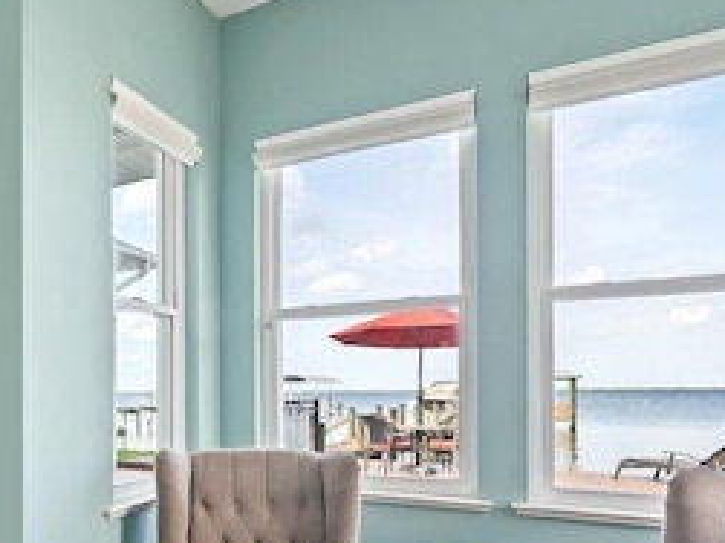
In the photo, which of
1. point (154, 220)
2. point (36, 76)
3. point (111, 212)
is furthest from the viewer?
point (154, 220)

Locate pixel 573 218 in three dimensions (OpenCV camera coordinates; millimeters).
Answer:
(697, -157, 2932)

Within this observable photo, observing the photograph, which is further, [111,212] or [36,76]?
[111,212]

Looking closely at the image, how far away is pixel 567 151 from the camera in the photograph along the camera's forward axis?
2.98 meters

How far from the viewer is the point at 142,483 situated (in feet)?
8.66

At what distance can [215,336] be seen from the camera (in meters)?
3.20

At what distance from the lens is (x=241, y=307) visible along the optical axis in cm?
324

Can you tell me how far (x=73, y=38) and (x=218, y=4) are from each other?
44.3 inches

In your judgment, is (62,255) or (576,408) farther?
(576,408)

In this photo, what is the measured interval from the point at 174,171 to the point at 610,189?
1.69m

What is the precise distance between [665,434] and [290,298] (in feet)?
4.96

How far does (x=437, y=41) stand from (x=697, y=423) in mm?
1702

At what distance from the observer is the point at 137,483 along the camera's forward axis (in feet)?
8.54

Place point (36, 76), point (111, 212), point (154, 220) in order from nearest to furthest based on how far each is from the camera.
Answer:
point (36, 76)
point (111, 212)
point (154, 220)

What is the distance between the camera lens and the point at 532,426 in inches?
110

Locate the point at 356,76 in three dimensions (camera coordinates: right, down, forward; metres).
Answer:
(-0.08, -0.79, 3.23)

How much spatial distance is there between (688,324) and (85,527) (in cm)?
217

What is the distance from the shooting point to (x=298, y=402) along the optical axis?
3.19 m

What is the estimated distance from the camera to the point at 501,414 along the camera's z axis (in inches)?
112

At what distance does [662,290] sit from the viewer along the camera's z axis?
279 centimetres

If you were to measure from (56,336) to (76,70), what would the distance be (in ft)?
3.06

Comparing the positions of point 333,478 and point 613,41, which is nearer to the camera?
point 333,478

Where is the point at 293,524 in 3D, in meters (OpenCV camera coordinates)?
(-0.25, 0.92, 2.45)
